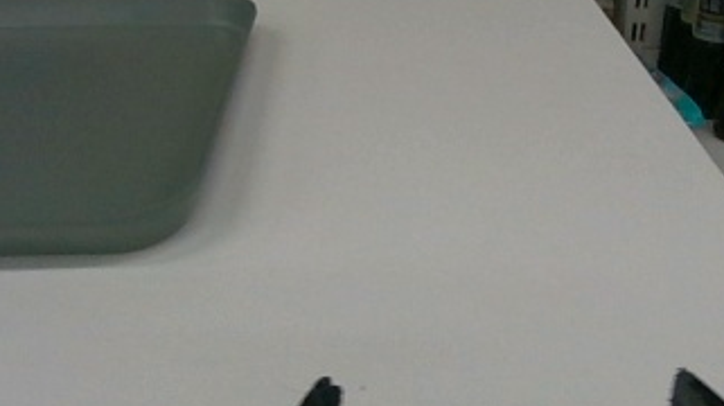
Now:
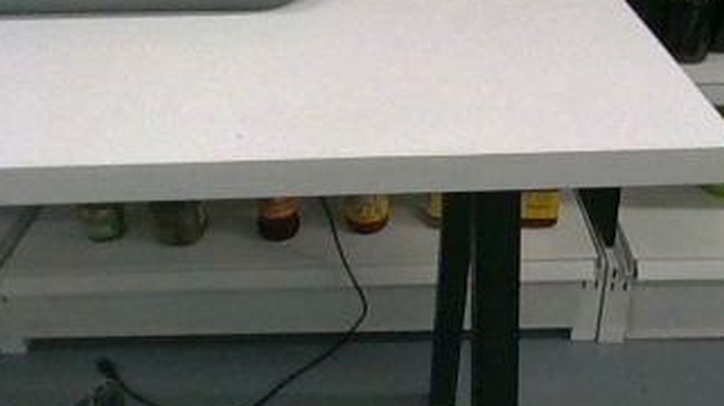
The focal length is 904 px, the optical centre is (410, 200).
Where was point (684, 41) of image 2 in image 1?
out of view
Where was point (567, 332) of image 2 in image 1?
out of view
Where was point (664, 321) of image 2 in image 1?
out of view
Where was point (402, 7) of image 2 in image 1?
[377, 232]
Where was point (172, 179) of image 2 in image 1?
out of view
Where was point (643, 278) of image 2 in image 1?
out of view
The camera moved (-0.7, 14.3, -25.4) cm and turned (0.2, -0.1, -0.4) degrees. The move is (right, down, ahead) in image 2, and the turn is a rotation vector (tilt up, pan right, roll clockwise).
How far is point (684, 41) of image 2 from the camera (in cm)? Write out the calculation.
Same point in image 1: out of view, so can't triangulate
Depth by eye: about 132.3 cm
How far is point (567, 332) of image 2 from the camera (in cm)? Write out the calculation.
Same point in image 1: out of view, so can't triangulate
Depth by eye: about 147.9 cm
